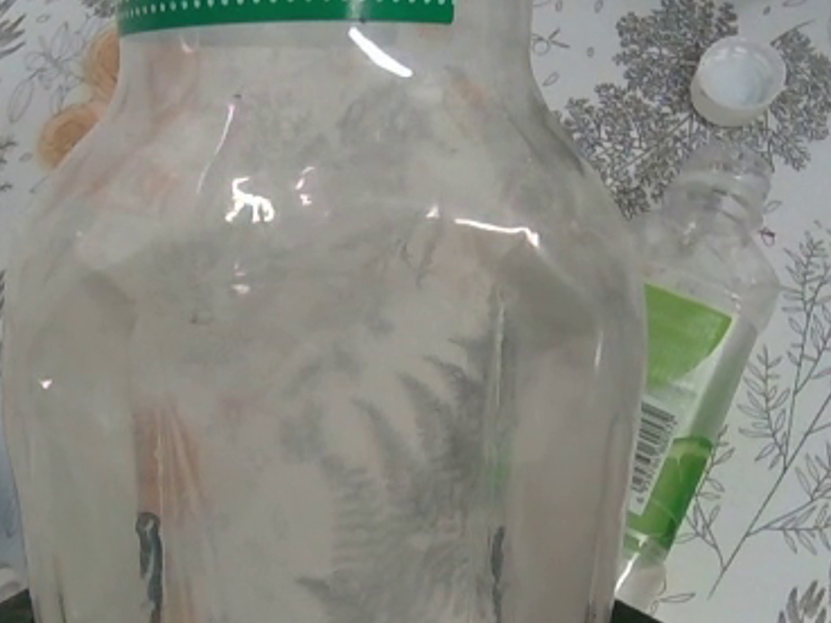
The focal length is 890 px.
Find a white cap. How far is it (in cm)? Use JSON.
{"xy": [739, 80], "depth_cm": 33.4}
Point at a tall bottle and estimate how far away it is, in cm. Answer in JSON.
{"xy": [328, 337], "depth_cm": 7.2}
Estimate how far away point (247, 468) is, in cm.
7.4
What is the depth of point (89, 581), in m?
0.08
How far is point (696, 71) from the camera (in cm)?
32.8
